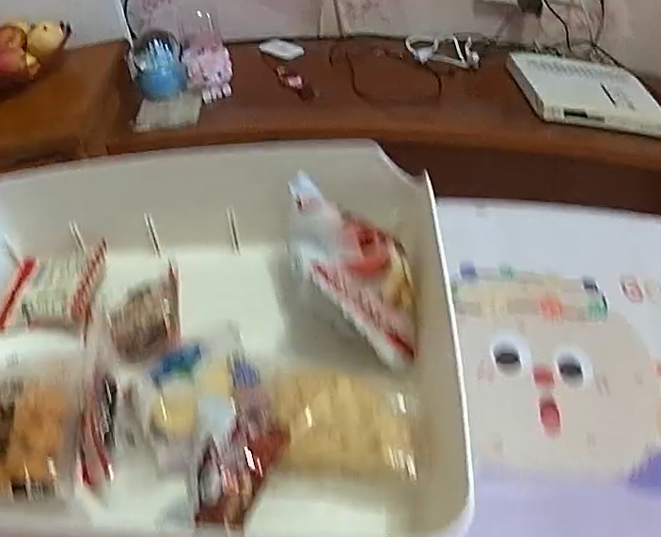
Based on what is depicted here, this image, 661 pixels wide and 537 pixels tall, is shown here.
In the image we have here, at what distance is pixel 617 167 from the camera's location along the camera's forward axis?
1.10 meters

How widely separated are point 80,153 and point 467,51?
0.87 metres

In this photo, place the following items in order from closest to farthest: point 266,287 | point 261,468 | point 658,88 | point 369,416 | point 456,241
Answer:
point 261,468, point 369,416, point 266,287, point 456,241, point 658,88

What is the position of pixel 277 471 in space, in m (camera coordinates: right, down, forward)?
(-0.027, 0.105, 0.285)

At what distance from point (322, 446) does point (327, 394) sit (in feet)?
0.09

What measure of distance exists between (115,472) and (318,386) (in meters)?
0.13

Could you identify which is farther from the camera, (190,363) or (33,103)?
(33,103)

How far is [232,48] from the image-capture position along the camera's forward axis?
51.50 inches

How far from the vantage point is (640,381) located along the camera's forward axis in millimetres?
348

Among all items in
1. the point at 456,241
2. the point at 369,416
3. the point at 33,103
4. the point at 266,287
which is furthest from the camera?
the point at 33,103

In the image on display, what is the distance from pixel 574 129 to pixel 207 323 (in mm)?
987

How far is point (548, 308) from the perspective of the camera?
1.267ft

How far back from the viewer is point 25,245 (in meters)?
0.40

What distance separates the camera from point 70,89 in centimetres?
101.4

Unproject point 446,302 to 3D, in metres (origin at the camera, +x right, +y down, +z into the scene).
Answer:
(0.056, 0.015, 0.276)

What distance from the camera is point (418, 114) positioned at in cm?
109.3

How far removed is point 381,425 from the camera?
289mm

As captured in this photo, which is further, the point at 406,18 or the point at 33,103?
the point at 406,18

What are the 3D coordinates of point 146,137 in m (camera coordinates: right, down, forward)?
(-0.343, -0.268, 1.065)

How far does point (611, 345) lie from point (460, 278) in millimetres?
117

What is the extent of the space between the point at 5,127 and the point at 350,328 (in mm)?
914

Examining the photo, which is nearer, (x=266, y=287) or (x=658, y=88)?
(x=266, y=287)

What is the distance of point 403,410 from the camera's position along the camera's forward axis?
11.77 inches
